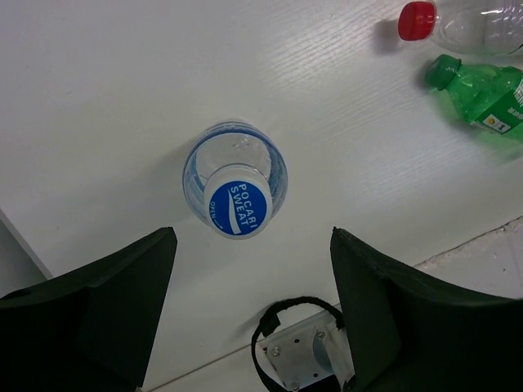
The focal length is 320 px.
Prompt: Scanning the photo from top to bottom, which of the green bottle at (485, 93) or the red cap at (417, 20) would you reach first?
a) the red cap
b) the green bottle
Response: a

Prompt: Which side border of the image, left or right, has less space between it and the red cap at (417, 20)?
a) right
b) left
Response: a

